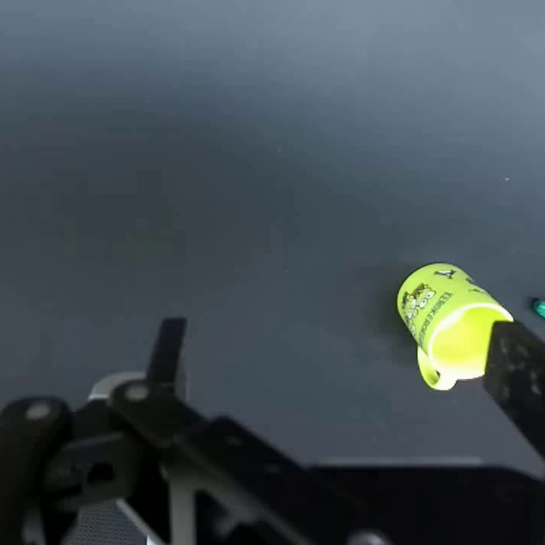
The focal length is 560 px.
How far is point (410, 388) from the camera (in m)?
0.68
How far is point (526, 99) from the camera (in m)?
0.54
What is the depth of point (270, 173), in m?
0.55
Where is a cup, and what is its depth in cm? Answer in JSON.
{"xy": [450, 312], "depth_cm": 52.0}
